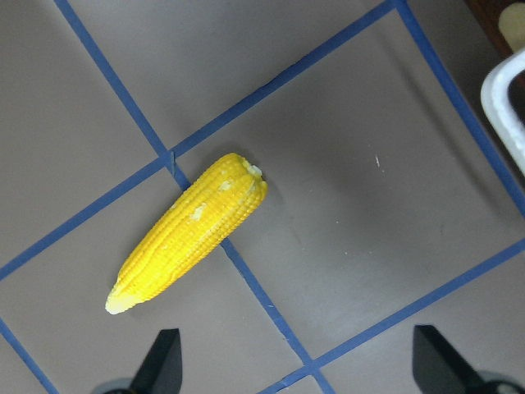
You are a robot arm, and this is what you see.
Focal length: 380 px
Length of the corn? Roughly is fine.
Answer: approximately 0.20m
Find the depth of the corn. Roughly is fine.
Answer: approximately 0.34m
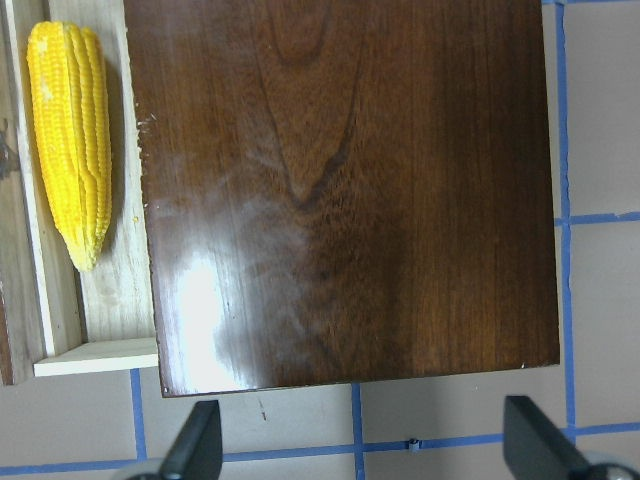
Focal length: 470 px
Find the depth of the corn. Roughly is fine.
Answer: approximately 0.35m
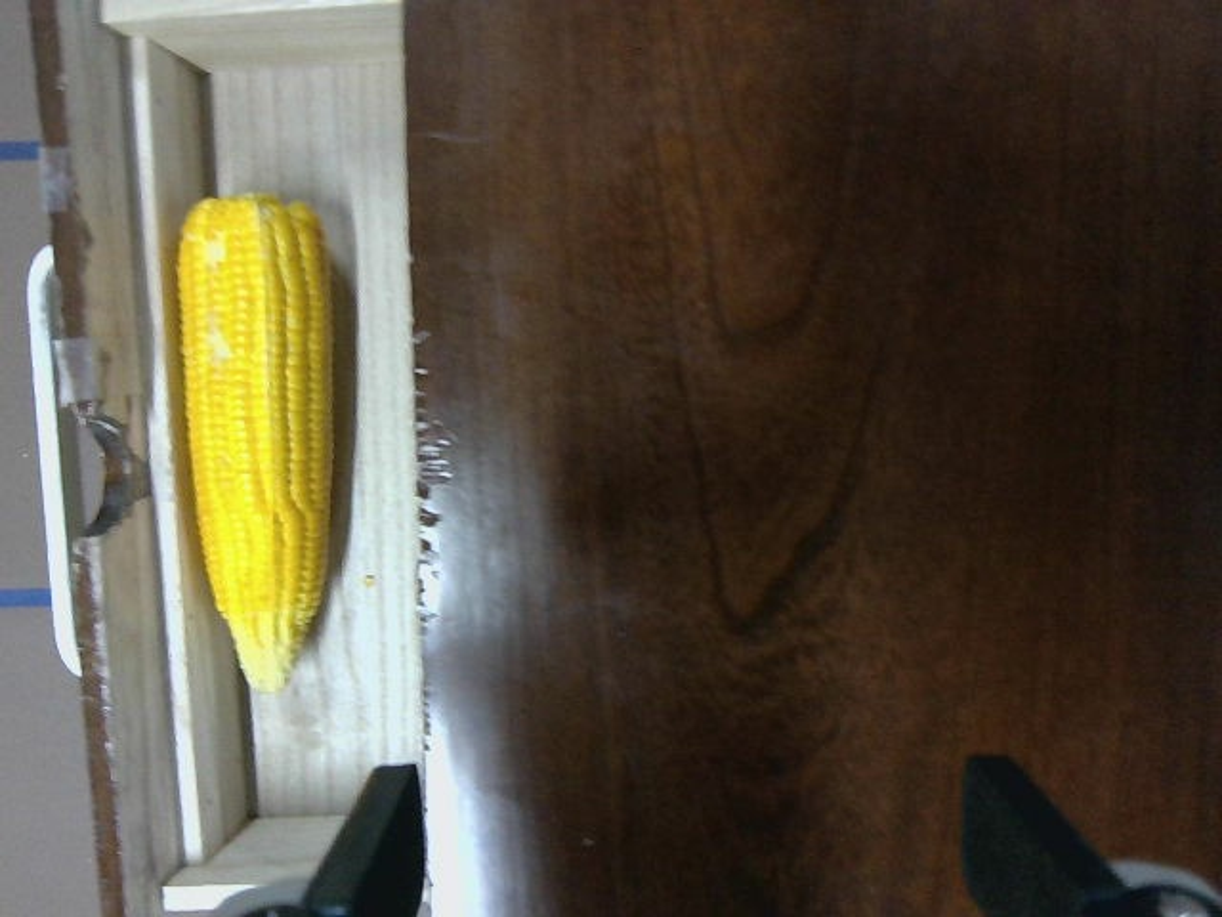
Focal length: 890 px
Find the depth of the corn. Roughly is fine.
Answer: approximately 0.28m
